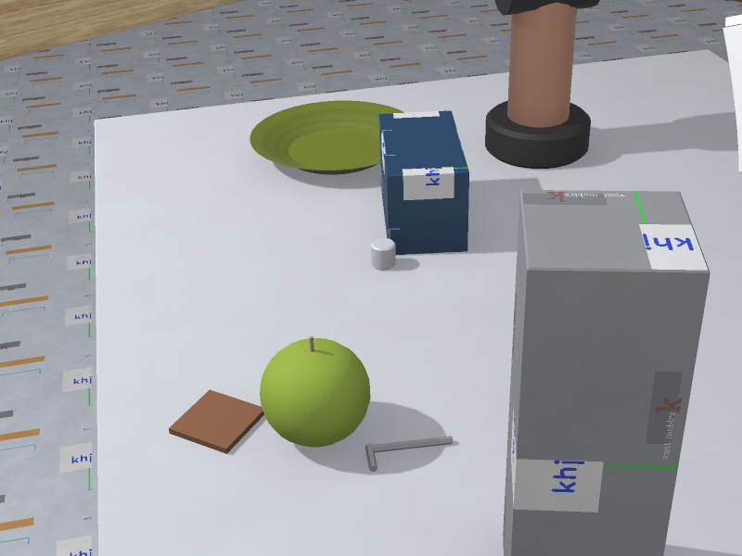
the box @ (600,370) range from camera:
435 millimeters
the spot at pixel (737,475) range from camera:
620 millimeters
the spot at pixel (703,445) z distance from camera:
644 millimeters
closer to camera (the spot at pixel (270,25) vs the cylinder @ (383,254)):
the cylinder @ (383,254)
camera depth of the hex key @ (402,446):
647 millimeters
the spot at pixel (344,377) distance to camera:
624 millimeters
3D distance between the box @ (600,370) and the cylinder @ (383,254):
403 millimeters
